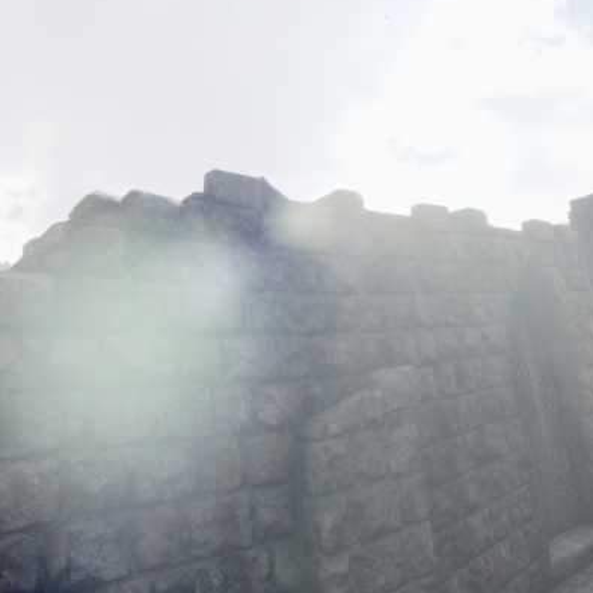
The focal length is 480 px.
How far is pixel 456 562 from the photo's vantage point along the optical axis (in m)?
5.51

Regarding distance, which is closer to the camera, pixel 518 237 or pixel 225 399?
pixel 225 399

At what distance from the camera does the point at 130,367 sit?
367 centimetres

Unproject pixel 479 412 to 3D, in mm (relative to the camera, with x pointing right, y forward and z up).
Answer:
(2246, 6394, -1405)

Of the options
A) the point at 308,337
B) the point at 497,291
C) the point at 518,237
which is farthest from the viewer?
the point at 518,237

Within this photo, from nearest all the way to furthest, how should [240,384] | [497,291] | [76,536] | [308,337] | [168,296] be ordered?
1. [76,536]
2. [168,296]
3. [240,384]
4. [308,337]
5. [497,291]

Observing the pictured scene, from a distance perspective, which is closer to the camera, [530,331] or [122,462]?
[122,462]

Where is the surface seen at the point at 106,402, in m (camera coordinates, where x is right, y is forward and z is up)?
(-1.39, 3.52, -0.75)

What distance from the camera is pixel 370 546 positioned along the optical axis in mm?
4511

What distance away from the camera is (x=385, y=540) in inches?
182

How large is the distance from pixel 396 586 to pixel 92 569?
105 inches

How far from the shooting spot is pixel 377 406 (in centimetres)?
482

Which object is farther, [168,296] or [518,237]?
[518,237]

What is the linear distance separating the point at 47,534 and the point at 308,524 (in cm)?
209

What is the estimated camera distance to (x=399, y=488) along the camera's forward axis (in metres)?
4.82

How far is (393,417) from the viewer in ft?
16.1

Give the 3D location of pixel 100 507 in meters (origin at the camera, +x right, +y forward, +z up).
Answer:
(-1.35, 3.39, -1.42)

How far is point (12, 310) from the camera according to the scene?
3206 mm

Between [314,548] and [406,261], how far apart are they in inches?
127

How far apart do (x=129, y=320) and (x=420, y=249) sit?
12.6 feet

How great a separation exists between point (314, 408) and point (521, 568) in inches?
145

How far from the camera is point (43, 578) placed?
3.12 metres

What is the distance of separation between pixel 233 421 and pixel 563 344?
6417mm
